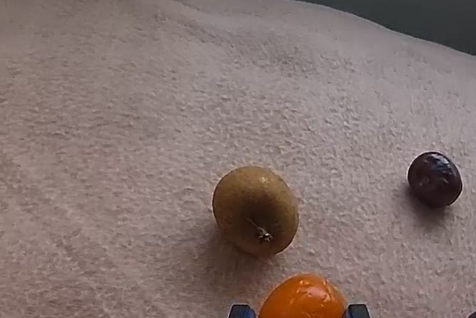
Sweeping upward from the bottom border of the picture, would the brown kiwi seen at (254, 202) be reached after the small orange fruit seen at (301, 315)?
Yes.
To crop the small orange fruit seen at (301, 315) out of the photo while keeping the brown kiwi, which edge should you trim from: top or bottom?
Bottom.
